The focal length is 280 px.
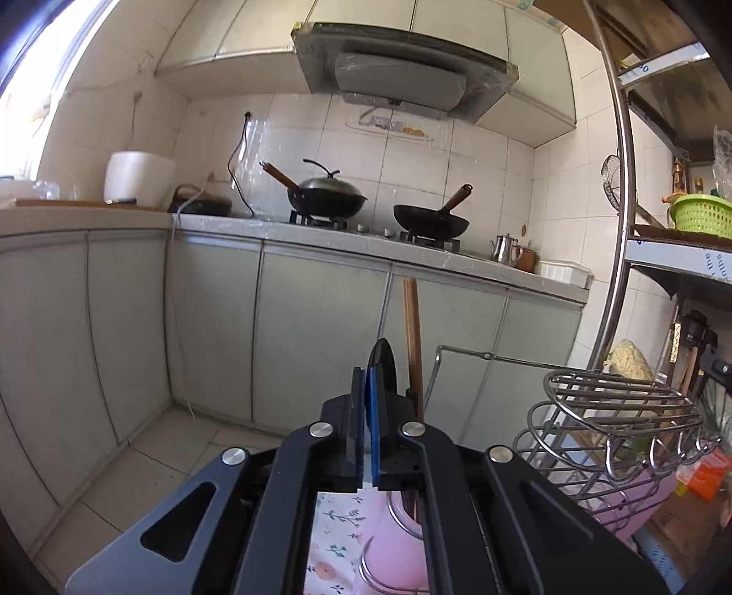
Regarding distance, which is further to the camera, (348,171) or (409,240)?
(348,171)

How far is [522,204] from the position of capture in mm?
1310

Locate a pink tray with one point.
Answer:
(641, 494)

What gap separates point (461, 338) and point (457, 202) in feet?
1.426

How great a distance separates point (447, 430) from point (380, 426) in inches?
39.61

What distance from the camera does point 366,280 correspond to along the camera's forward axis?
2.690 ft

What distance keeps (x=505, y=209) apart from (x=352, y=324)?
1.069m

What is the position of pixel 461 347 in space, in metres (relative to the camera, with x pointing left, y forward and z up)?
(-0.305, 0.867, -0.148)

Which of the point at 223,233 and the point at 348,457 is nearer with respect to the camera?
the point at 348,457

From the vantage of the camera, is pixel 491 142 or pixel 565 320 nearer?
pixel 565 320

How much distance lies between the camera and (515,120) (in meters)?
1.027

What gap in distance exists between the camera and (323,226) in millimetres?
1068

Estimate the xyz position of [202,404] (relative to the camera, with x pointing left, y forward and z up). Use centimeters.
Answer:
(63.7, 90.8, -39.9)

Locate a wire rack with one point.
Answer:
[613, 412]

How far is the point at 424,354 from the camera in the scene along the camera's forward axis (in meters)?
0.868

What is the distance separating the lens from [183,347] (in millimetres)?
854

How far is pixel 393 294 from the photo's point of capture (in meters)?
0.832

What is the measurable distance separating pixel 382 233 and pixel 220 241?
78.1 centimetres

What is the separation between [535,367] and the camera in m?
0.893
